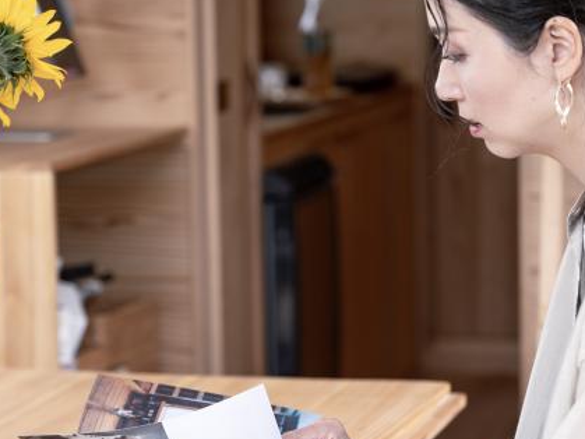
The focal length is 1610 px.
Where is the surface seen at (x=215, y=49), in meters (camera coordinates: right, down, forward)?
(-0.17, -0.37, 3.53)

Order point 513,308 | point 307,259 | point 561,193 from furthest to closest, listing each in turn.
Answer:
1. point 513,308
2. point 307,259
3. point 561,193

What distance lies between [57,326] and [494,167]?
2538mm

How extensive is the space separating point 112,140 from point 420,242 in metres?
2.18

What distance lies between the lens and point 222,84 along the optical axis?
3.64 metres

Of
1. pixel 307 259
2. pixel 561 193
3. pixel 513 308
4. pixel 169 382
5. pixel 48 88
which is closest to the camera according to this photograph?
pixel 169 382

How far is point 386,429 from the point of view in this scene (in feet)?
6.16

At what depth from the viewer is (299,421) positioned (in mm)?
1683

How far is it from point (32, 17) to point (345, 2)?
387 cm

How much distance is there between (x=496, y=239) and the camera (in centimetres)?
524

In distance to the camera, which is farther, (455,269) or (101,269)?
(455,269)

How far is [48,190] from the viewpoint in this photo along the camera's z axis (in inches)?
111

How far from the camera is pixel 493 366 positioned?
5.33 metres

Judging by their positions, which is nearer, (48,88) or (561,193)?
(561,193)

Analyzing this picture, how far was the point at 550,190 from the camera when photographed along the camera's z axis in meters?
2.88

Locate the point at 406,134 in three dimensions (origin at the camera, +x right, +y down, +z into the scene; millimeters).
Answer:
(380, -280, 5334)

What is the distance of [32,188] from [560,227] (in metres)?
0.94

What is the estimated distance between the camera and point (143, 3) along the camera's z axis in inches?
138

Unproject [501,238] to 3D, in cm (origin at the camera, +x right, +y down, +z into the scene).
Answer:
(68, 6, 523)

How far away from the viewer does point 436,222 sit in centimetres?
530

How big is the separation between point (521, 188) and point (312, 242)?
3.89 ft

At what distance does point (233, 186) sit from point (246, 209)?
0.36 feet
